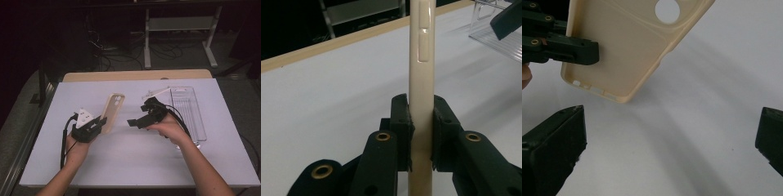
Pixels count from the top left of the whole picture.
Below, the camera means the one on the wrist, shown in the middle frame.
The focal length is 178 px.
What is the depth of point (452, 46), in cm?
35.0
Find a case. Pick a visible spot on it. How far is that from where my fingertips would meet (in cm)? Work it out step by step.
Where the fingertips would meet: at (416, 109), depth ≈ 11.4 cm
Case: at (421, 82), depth ≈ 8.8 cm
Ahead = object depth - fingertip depth = 8.8 - 11.4 = -2.6 cm
Right of the fingertips ≈ 0.0 cm
Down from the fingertips ≈ -1.5 cm
Straight-line distance = √(ahead² + right² + down²) = √((-2.6)² + 0.0² + (-1.5)²) = 3.0 cm
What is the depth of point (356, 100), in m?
0.258
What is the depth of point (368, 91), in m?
0.271
